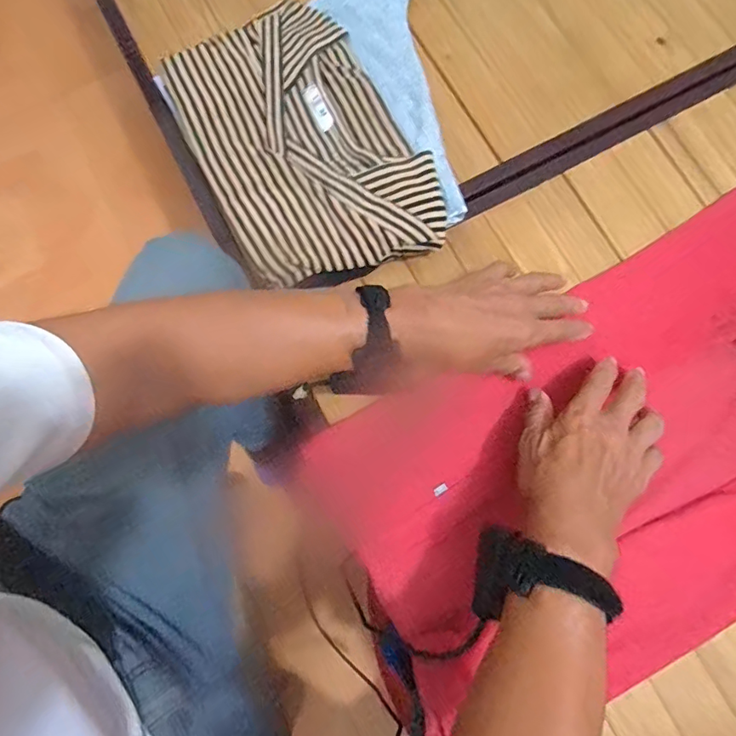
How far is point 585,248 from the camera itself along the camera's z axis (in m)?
0.534

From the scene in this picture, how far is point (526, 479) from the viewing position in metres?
0.402

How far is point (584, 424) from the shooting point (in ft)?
1.336

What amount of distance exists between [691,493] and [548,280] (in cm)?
24.8

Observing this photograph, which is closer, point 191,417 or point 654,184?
point 191,417

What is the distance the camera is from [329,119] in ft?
1.694

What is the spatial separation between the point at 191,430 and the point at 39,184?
847 millimetres

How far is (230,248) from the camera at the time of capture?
50.5 centimetres

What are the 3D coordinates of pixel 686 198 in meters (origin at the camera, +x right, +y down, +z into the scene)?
(0.345, -0.185, 0.538)

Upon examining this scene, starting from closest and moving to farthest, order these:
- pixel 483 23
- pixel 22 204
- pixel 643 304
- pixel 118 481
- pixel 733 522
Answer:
1. pixel 118 481
2. pixel 733 522
3. pixel 643 304
4. pixel 483 23
5. pixel 22 204

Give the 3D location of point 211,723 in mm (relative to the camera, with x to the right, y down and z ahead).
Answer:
(-131, 296, 417)

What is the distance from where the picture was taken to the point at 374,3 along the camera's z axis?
1.813 feet

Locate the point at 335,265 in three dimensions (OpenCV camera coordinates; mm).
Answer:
(-32, -102, 484)

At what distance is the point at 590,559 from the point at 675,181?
0.433m

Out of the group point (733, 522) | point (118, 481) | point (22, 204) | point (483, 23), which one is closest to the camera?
point (118, 481)

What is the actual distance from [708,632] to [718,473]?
0.465 ft

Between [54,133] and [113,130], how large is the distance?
137mm

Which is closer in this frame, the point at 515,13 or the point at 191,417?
the point at 191,417

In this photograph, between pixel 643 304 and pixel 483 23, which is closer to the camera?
pixel 643 304

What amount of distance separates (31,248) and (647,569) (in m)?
1.166

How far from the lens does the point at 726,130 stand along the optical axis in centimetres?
55.1

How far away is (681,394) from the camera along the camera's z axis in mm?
505

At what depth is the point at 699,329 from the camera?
512mm
